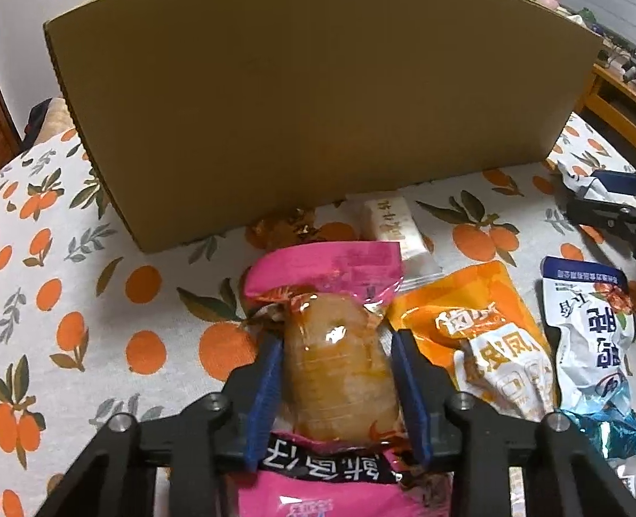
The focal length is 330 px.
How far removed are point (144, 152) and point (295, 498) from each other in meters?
0.13

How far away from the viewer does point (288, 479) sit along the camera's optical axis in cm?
8.7

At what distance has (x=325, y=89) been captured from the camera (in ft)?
0.38

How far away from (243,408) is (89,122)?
0.11 m

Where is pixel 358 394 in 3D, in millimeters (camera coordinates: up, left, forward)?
(-44, -13, 98)

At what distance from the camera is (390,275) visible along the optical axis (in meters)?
0.12

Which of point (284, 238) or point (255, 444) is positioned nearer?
point (255, 444)

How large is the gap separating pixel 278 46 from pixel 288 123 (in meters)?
0.03

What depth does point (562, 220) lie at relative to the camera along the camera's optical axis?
0.18 metres

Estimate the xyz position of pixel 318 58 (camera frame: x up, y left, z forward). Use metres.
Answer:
(0.072, 0.001, 0.103)

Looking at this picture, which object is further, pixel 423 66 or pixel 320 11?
pixel 423 66

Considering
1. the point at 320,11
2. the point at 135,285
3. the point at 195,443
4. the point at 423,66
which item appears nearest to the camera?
the point at 195,443

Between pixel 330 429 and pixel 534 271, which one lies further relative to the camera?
pixel 534 271

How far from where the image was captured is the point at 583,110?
34.41 inches

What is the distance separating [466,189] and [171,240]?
174 mm

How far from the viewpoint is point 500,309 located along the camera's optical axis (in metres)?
0.13

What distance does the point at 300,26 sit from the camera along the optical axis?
3.55 inches

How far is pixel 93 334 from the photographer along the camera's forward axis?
0.13 meters

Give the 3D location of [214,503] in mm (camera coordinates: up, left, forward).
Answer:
(-47, 21, 48)

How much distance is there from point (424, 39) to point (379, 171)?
7.5 cm

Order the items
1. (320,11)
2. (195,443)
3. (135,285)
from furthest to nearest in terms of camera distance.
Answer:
(135,285)
(320,11)
(195,443)

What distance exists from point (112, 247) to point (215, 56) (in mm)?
120

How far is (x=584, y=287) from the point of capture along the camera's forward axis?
0.13m
